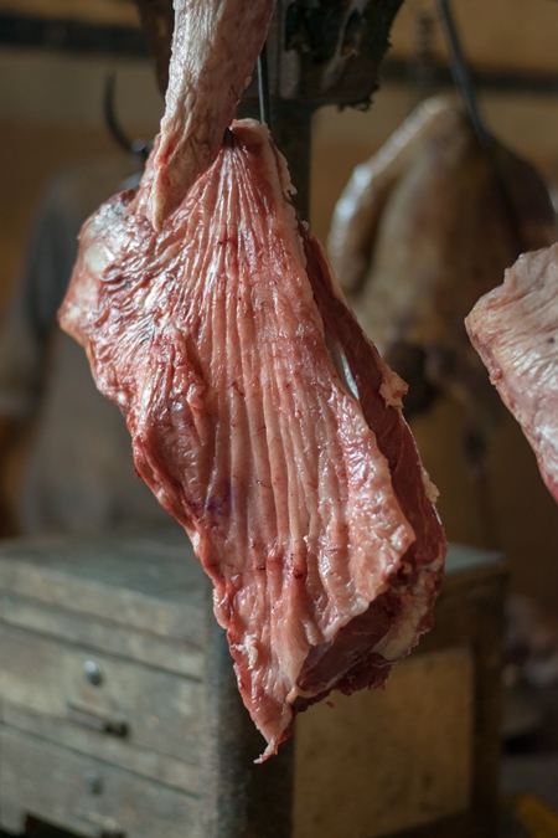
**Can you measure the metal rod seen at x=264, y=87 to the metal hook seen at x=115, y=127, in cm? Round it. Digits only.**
40

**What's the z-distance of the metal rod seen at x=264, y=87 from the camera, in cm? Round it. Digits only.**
142

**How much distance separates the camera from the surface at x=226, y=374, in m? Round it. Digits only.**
1.40

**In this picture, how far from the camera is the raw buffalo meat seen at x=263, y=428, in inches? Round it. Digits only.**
55

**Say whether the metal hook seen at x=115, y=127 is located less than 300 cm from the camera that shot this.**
yes

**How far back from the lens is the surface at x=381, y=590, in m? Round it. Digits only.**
1.31

